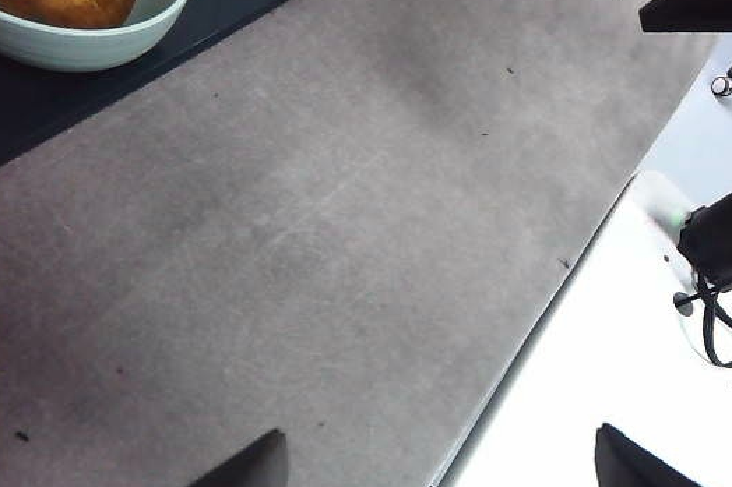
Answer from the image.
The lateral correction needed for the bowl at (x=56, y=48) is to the left.
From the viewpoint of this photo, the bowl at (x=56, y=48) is 272 millimetres away.
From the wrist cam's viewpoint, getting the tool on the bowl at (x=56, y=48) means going up.
